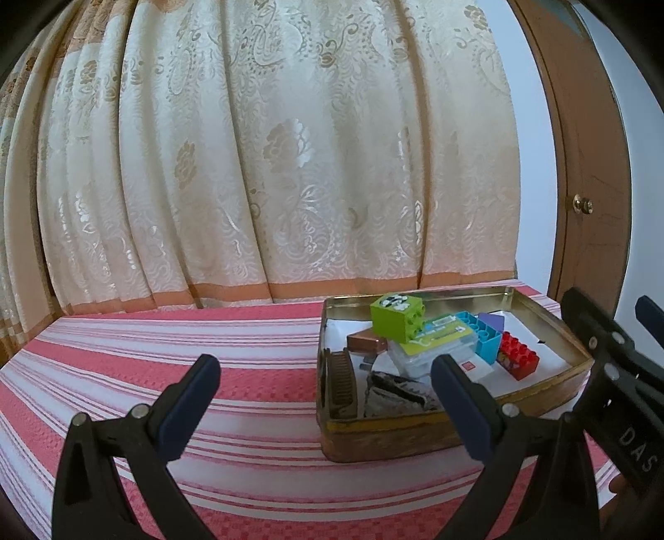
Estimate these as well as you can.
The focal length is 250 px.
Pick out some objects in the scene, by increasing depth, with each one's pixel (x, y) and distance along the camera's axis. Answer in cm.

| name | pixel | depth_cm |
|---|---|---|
| brown tray | [355, 440] | 14.6 |
| red toy block | [520, 361] | 19.7 |
| clear plastic box | [413, 359] | 19.9 |
| blue toy block | [489, 339] | 20.8 |
| green toy block | [397, 317] | 21.3 |
| purple block | [496, 322] | 27.9 |

